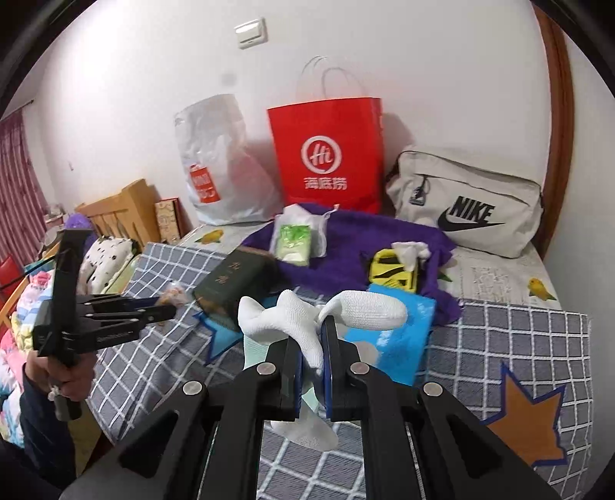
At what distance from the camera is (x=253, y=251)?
37.3 centimetres

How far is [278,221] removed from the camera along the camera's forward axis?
445 millimetres

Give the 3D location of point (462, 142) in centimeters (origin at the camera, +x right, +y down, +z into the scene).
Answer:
(36.2, -28.8, 43.1)

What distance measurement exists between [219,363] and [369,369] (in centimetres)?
27.1

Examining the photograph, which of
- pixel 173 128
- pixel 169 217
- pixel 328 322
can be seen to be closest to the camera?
pixel 328 322

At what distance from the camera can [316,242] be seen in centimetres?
41.9

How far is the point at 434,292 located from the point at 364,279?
11.4cm

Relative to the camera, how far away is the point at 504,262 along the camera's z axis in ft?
1.184

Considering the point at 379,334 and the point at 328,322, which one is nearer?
the point at 328,322

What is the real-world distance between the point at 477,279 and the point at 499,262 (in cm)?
9.1

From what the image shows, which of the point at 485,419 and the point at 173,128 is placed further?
the point at 173,128

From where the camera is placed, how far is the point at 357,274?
0.383m

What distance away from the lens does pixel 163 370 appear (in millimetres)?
263

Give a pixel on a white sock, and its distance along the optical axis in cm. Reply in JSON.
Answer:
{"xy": [307, 319], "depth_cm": 11.6}

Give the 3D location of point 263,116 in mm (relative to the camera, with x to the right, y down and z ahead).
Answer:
(-135, -400, 555)

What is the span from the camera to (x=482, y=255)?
383 millimetres

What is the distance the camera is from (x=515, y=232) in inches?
13.27

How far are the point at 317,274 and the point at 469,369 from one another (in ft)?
0.825
